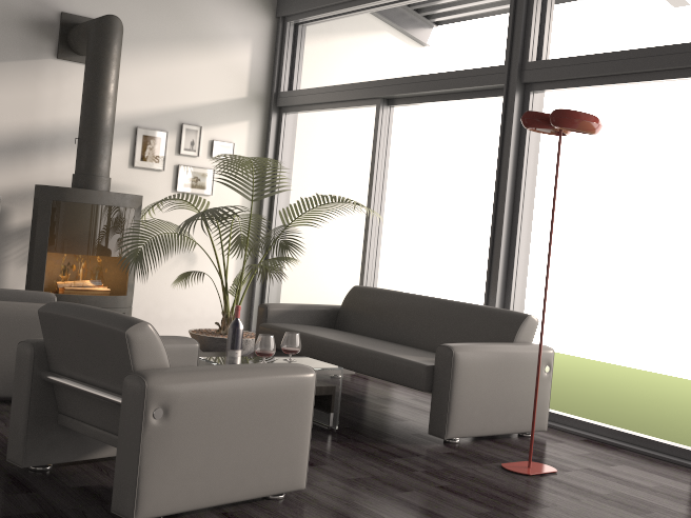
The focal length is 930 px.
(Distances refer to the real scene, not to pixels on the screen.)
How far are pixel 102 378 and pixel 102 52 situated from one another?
434cm

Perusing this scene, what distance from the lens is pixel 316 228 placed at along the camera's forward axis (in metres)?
9.33

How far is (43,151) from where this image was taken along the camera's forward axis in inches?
304

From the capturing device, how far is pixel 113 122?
7399 millimetres

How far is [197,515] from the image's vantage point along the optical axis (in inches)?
138

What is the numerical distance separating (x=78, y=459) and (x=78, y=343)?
0.64 meters

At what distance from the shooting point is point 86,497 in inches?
143

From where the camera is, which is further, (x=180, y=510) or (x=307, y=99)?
(x=307, y=99)

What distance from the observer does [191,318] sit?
8612 mm

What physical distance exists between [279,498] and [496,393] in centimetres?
183

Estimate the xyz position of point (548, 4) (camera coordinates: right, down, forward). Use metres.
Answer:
(1.39, -1.74, 6.27)

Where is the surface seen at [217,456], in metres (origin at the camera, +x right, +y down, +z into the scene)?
(-0.47, 0.73, 3.50)

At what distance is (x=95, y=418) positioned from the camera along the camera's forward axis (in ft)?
12.1

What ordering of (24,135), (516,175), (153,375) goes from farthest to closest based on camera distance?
(24,135) → (516,175) → (153,375)

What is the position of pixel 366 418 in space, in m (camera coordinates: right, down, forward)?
(0.12, 0.95, 5.61)

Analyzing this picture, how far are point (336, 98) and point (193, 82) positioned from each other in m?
1.37

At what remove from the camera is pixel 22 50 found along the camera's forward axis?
24.8 feet

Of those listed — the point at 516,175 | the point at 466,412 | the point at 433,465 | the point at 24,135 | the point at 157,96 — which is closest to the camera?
the point at 433,465

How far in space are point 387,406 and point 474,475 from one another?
5.33 ft

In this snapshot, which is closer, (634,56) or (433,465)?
(433,465)

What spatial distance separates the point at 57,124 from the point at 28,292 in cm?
228

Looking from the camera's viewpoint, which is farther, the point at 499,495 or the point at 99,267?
the point at 99,267

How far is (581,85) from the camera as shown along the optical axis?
5.87 metres
